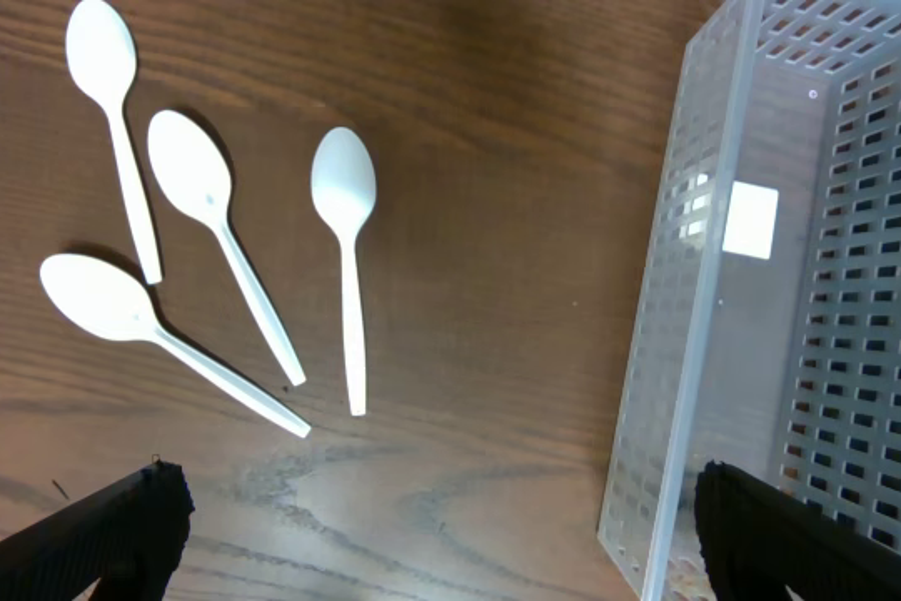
The lateral shift required before the jaws line up with the white plastic spoon located at 341,176 is 5.5 cm left.
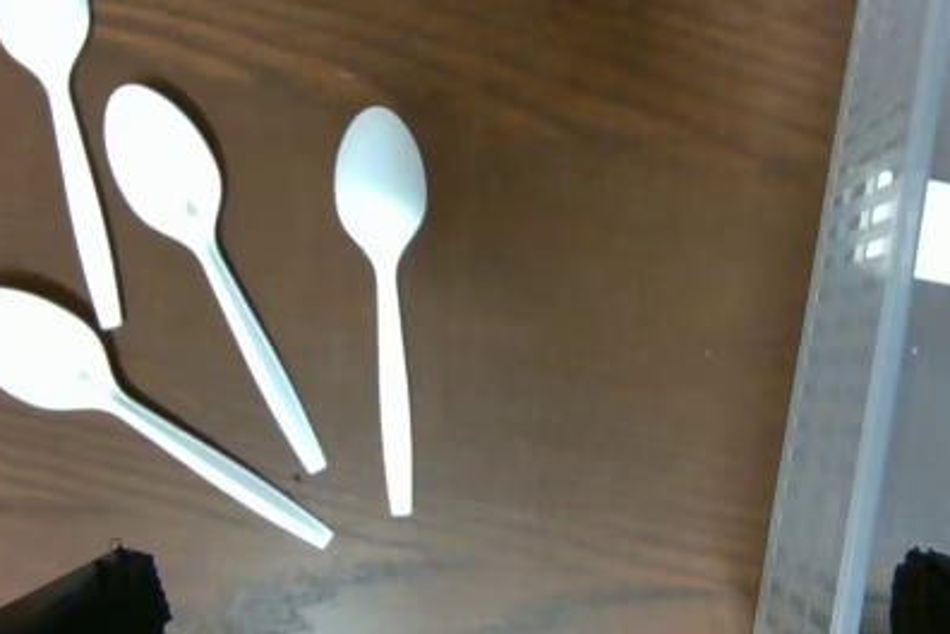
The lateral shift required before the jaws line up with the white plastic spoon located at 382,183 is 5.6 cm left.
